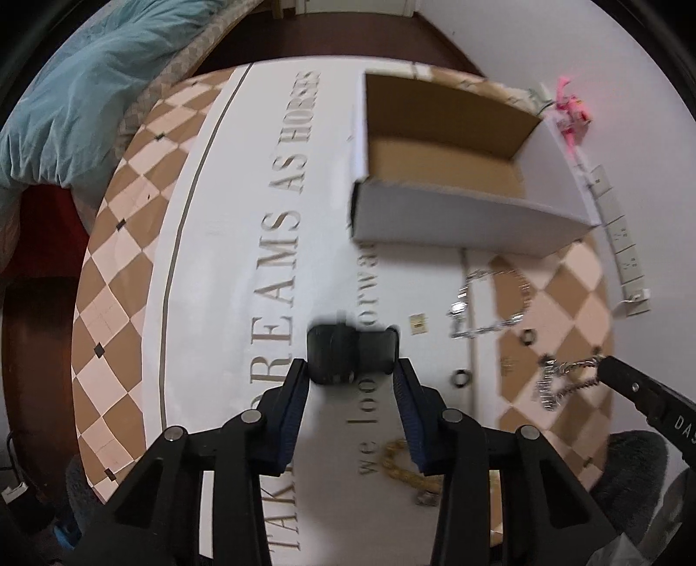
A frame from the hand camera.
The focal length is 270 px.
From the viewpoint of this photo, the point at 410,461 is 14.9 cm away.
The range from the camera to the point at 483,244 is 17.9 cm.
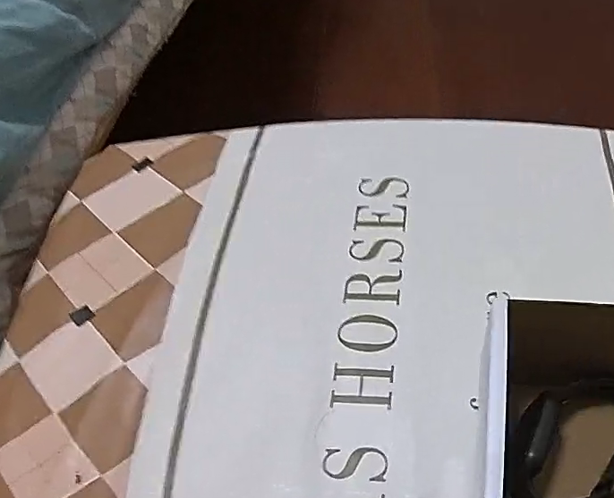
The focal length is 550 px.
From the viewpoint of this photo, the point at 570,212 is 28.2 cm away.
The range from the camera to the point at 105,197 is 36.3 cm.
